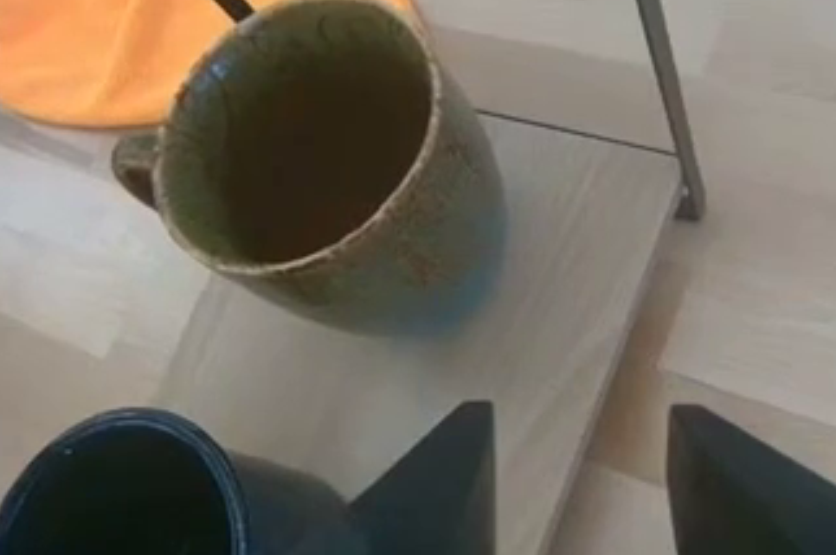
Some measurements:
(1) Along the approach direction, how far must the gripper still advance to reach the handle @ [138, 146]?
Solution: 20.6 centimeters
(2) Along the approach direction, how far must the gripper still advance to reach the brown mug @ [310, 172]?
Solution: 22.9 centimeters
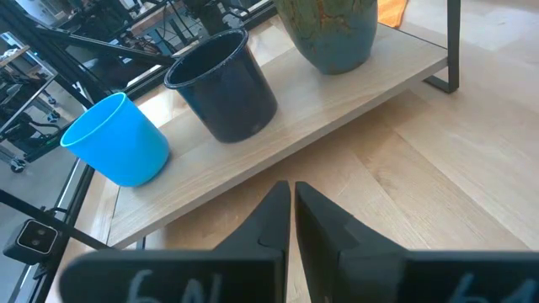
(3) Along the approach direction, how far must the gripper still advance to reach the blue mug @ [113, 138]?
Solution: 17.2 centimeters
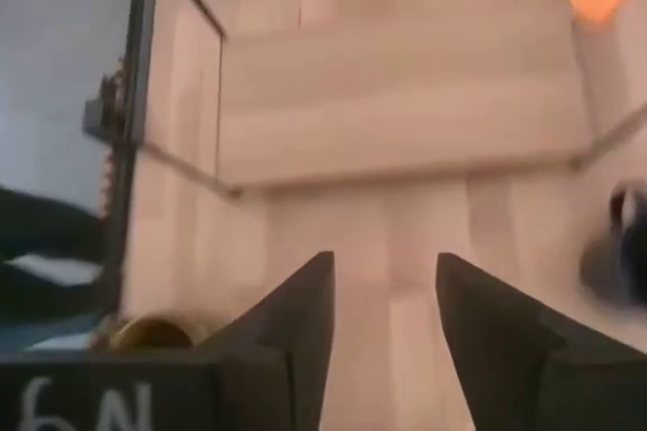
(4) Along the approach direction, how far must the gripper still advance to reach the handle @ [635, 188]?
Solution: 30.0 centimeters
